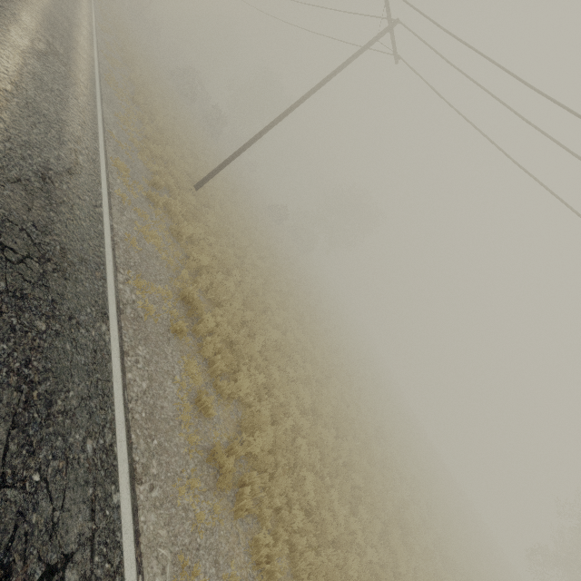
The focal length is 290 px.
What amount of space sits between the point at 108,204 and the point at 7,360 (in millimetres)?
5460

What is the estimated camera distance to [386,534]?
10.5 m

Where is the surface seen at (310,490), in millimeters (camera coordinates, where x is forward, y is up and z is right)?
(7496, -5165, 527)

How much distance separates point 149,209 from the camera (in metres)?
10.1

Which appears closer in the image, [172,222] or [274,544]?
[274,544]

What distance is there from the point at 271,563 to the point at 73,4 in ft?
92.3

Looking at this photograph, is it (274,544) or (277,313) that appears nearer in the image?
(274,544)

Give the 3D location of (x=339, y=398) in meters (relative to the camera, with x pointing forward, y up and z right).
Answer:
(15.88, -5.93, 2.71)

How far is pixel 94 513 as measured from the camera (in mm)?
3521

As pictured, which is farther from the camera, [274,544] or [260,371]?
[260,371]

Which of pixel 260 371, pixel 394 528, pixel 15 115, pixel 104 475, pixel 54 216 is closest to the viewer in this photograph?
pixel 104 475

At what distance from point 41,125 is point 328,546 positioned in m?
12.8

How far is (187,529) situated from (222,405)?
2745 millimetres

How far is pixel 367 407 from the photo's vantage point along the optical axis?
19453mm

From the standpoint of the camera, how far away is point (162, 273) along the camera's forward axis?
8336mm

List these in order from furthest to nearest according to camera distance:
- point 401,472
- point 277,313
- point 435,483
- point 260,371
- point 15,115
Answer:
point 435,483 → point 401,472 → point 277,313 → point 260,371 → point 15,115

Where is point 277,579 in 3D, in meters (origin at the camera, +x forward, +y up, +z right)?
(5.18, -5.15, -0.23)

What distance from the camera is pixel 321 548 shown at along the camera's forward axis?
6984 millimetres

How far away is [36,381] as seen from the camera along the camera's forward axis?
3797mm
